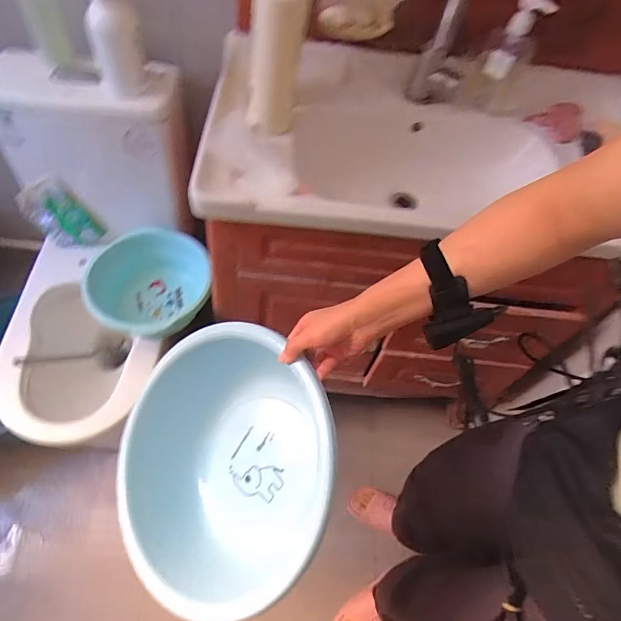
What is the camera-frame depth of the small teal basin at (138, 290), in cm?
97.4
